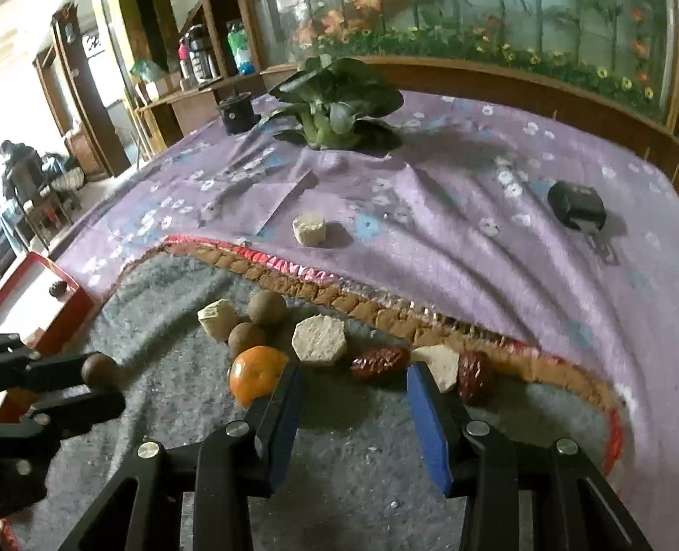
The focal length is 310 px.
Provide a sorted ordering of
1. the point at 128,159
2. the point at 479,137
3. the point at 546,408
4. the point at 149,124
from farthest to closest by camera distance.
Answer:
the point at 128,159, the point at 149,124, the point at 479,137, the point at 546,408

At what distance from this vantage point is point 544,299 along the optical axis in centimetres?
16.3

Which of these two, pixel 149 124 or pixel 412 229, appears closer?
pixel 412 229

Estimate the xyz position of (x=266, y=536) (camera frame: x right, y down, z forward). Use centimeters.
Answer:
(-3.5, 11.9, 10.0)

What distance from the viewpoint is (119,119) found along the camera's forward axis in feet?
9.482

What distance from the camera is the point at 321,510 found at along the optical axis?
0.108 metres

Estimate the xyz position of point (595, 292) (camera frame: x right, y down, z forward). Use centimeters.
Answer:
(17.8, 0.9, 15.9)

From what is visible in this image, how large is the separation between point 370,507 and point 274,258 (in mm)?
165

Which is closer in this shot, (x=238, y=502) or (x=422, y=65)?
(x=238, y=502)

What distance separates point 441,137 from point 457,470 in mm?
366

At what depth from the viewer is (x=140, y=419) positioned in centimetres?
14.4

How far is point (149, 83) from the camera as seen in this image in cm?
135.9

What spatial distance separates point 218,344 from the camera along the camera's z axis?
17.6 cm

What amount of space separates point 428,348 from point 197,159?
436 mm

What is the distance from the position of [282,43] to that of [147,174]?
3.678 ft

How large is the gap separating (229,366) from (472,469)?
0.471ft

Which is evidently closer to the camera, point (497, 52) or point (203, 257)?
point (203, 257)

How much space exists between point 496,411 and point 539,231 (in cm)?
15.7

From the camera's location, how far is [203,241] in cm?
24.1

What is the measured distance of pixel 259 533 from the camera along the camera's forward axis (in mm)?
101

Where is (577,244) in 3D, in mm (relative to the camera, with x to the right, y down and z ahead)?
(191, -28, 192)

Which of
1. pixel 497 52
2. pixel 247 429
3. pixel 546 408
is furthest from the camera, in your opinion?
pixel 497 52

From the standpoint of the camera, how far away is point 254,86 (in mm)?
1234
